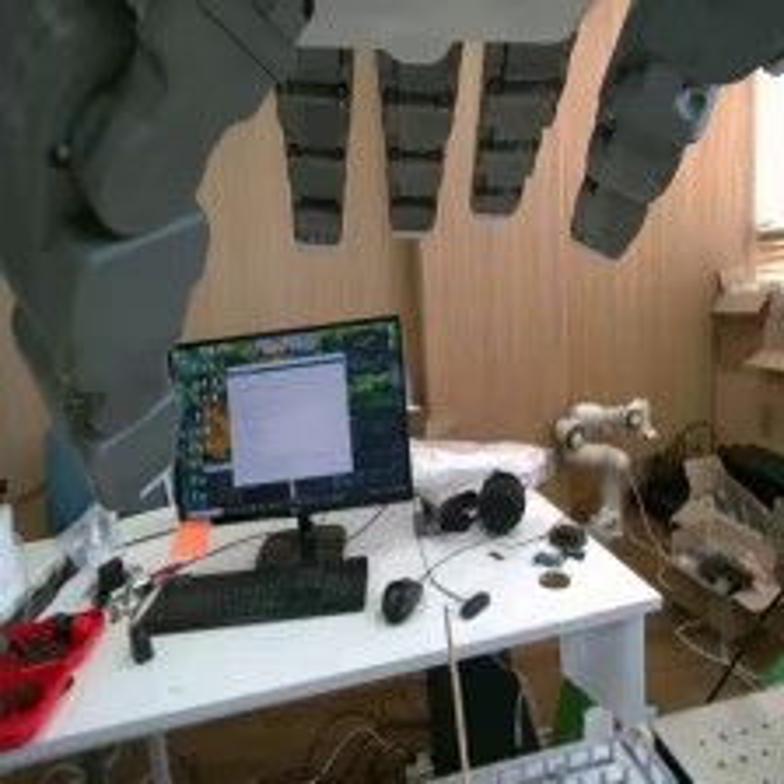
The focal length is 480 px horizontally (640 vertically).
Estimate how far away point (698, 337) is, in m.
3.057
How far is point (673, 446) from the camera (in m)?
3.057
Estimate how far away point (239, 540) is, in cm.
121.6
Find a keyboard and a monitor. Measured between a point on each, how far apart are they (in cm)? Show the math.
Keyboard: at (274, 593), depth ≈ 95.4 cm
Monitor: at (295, 421), depth ≈ 110.1 cm
Gap in the image plane ≈ 25.1 cm
Depth gap = 110.1 - 95.4 = 14.7 cm
Straight-line distance = √(gap in the image plane² + depth gap²) = √(25.1² + 14.7²) = 29.1 cm
